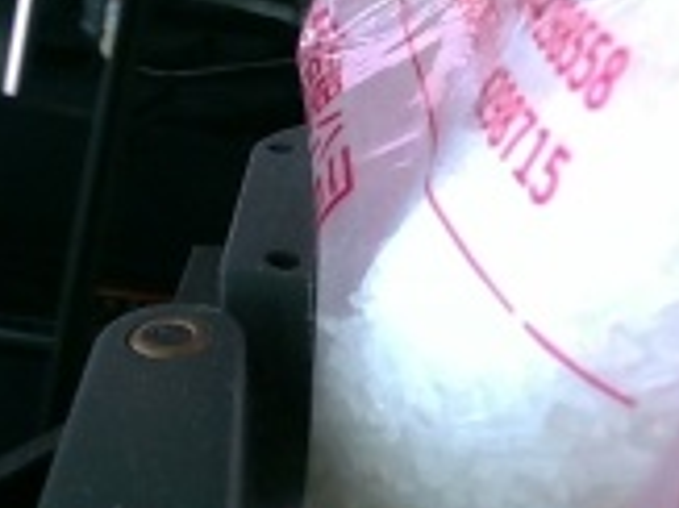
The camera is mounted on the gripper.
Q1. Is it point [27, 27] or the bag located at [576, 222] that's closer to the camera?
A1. Closer: the bag located at [576, 222]

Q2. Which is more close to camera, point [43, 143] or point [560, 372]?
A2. point [560, 372]

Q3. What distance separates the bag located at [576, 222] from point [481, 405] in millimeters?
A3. 15 millimeters or so.

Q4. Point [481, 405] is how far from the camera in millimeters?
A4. Roughly 64 millimeters.

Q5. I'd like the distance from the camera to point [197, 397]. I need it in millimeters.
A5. It's 70 millimeters away.

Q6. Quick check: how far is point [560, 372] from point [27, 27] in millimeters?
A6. Around 1937 millimeters, point to point.

